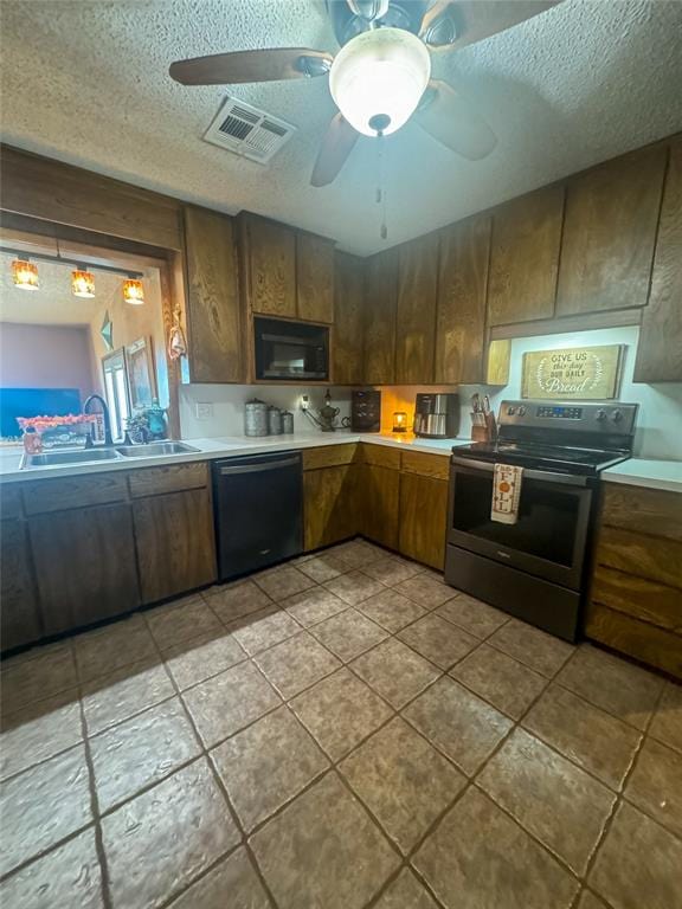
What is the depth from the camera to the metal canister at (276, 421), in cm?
299.2
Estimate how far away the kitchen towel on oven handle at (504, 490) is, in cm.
197.4
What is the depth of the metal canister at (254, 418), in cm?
288.1
